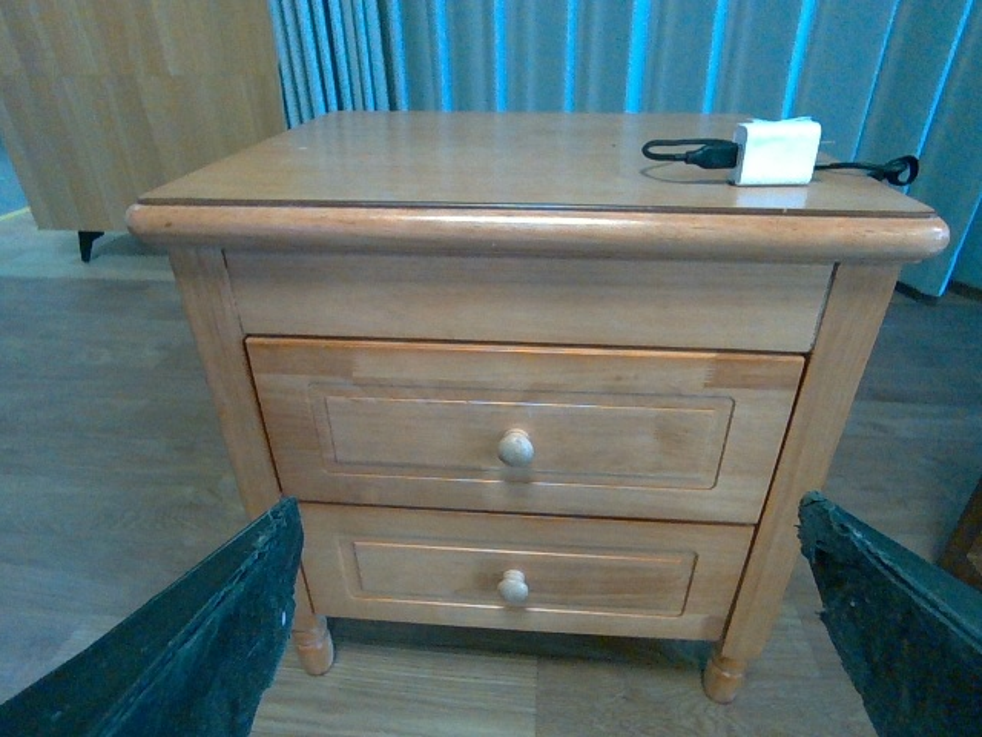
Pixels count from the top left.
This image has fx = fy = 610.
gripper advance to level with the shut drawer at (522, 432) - 11.0 inches
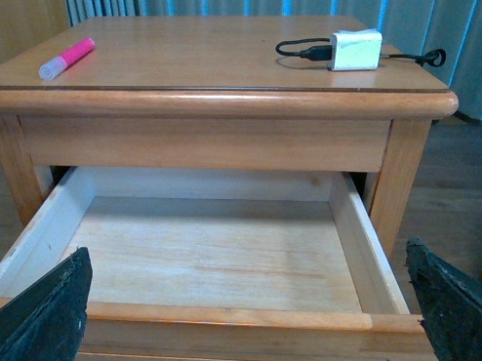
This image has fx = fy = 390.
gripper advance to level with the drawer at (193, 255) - 10.6 inches
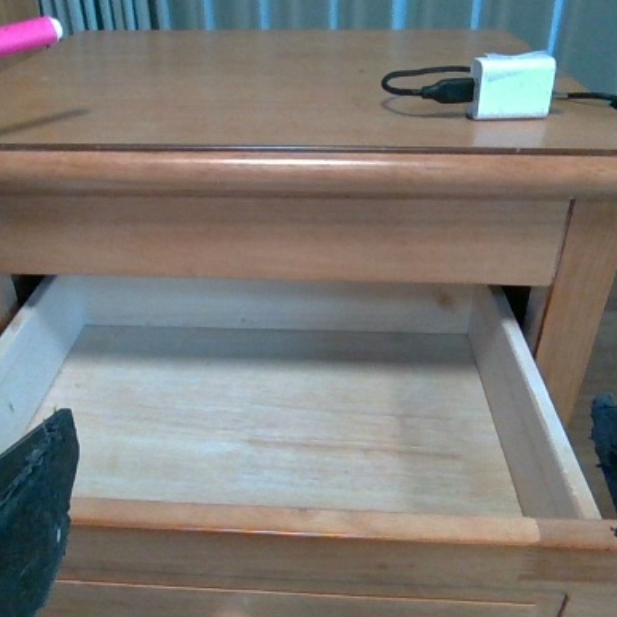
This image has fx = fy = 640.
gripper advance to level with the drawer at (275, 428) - 10.3 inches
